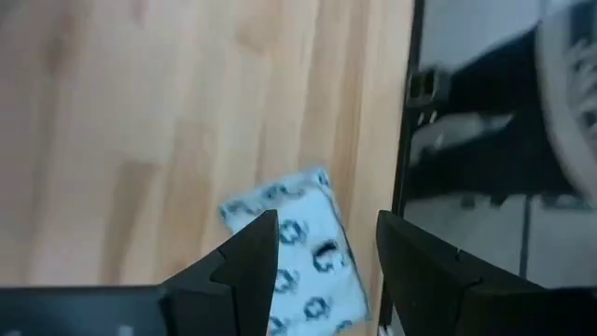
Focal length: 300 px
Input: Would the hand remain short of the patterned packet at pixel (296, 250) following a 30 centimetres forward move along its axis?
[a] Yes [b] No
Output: b
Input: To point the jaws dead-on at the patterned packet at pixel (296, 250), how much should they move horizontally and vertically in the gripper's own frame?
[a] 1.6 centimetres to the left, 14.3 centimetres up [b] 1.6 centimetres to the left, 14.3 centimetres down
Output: b
